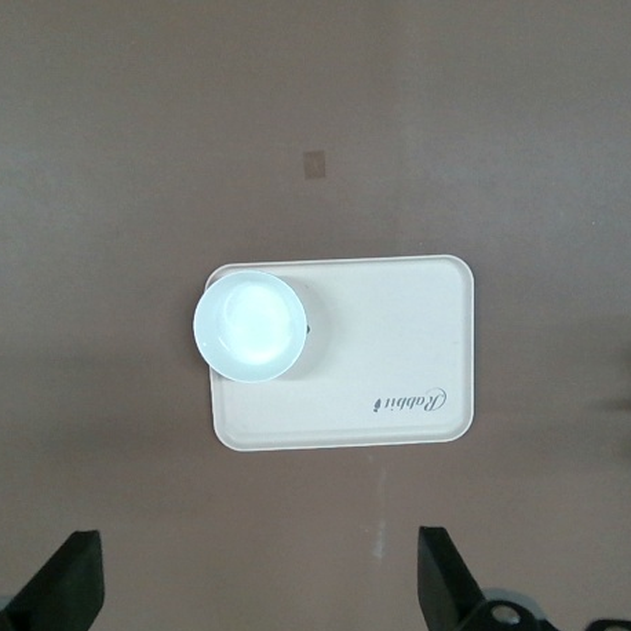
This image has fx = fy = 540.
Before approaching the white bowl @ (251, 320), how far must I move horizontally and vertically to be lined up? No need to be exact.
Left 0.04 meters and up 0.04 meters.
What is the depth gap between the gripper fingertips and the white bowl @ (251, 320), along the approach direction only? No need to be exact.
0.44 meters.
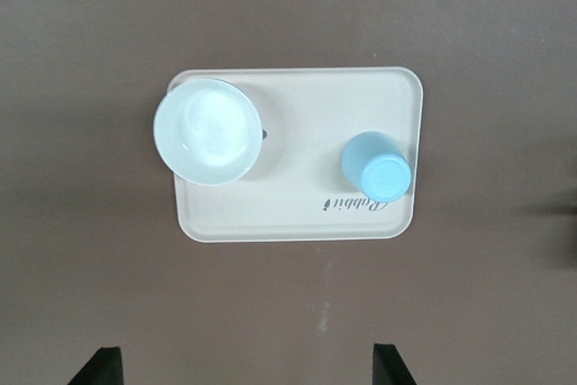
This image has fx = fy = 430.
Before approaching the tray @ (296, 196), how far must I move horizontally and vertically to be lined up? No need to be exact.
Right 0.04 meters and up 0.02 meters.
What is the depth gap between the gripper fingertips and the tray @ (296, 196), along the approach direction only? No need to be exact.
0.39 meters.
